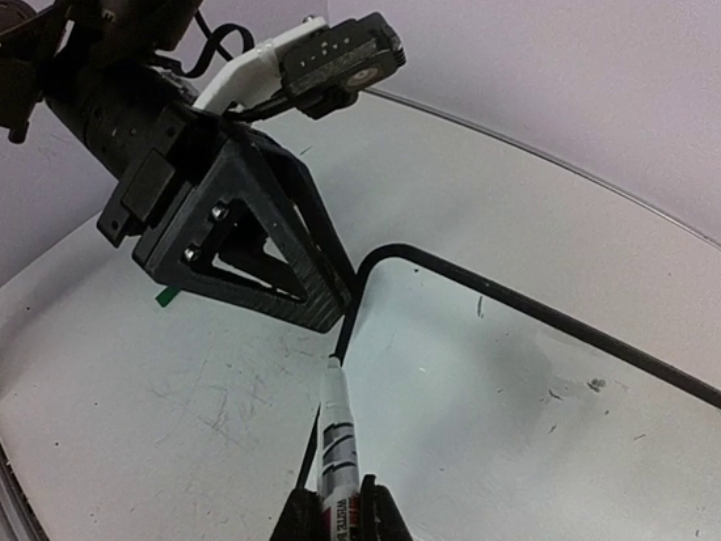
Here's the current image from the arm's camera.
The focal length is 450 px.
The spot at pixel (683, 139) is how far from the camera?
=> Somewhere near 44.6 cm.
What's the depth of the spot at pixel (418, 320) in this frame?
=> That's 19.6 cm.
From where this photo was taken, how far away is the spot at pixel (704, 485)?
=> About 14.3 cm.
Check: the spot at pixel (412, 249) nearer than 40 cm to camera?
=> yes
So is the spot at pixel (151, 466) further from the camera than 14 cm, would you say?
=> yes
